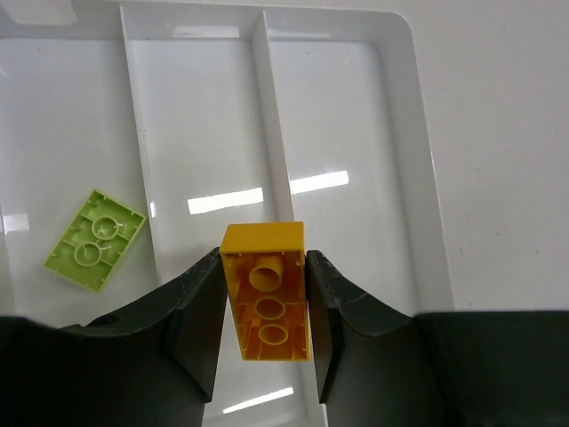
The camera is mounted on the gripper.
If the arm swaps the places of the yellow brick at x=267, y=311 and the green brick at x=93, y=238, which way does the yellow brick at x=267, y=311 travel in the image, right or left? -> Left.
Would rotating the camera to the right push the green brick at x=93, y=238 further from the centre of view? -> Yes.
